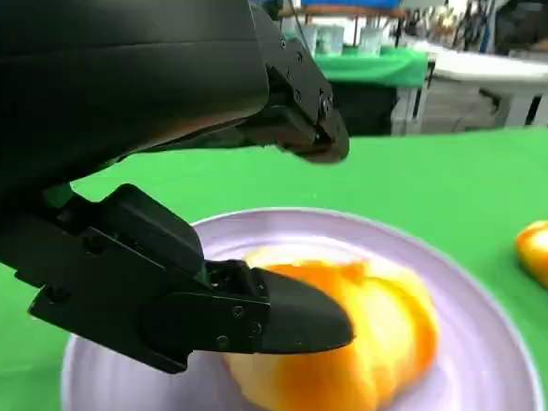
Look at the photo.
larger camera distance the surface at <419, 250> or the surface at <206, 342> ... The surface at <419, 250>.
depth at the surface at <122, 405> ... 0.15 metres.
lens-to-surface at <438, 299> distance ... 0.20 metres.
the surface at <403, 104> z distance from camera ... 0.86 metres.
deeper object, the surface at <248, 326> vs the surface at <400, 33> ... The surface at <400, 33>.
